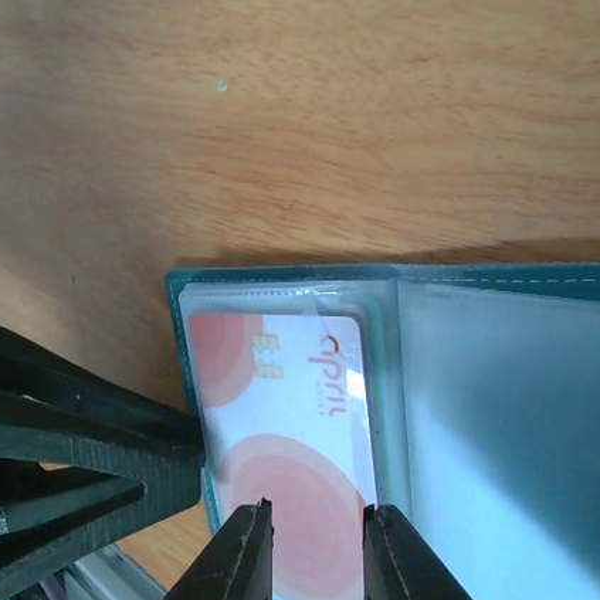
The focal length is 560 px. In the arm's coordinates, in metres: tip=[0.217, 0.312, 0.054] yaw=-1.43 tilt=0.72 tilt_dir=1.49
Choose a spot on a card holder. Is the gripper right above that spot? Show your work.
Card holder: pixel (559, 439)
Going straight down, the gripper lands at: (421, 457)
Offset right in the picture ≈ 0.027 m
Offset up in the picture ≈ 0.014 m
Picture right, in the arm's axes = (cos(yaw), sin(yaw)) = (cos(-1.43), sin(-1.43)) = (0.140, -0.990)
Picture up, in the arm's axes = (-sin(yaw), cos(yaw)) = (0.990, 0.140)
Move = offset right · picture right + offset up · picture up = 0.027 · (0.140, -0.990) + 0.014 · (0.990, 0.140) = (0.018, -0.025) m
New position = tip + move = (0.217, 0.312) + (0.018, -0.025) = (0.235, 0.287) m
Length of the move = √(0.018² + (-0.025)²) = 0.031 m
Lined up (within 0.02 m)? 0.031 ≥ 0.02, so no
